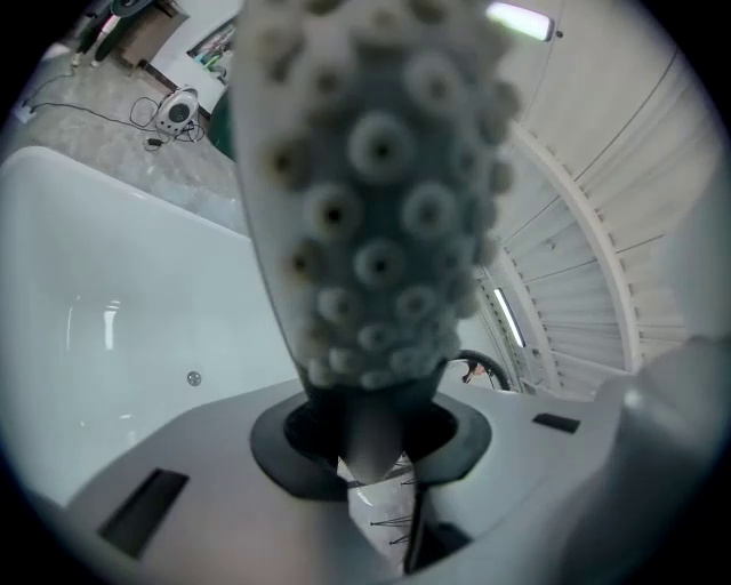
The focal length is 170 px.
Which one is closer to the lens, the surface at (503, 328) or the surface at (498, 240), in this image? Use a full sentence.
Comparing how far the surface at (503, 328) and the surface at (498, 240) are from the camera, the nearer is the surface at (498, 240).
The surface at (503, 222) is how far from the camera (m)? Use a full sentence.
In camera coordinates, the surface at (503, 222) has a depth of 2.11 metres.
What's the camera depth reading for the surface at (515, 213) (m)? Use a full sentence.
The surface at (515, 213) appears at a camera distance of 1.76 metres.
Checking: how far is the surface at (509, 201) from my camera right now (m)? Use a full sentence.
Along the camera's viewing axis, the surface at (509, 201) is 1.76 metres out.
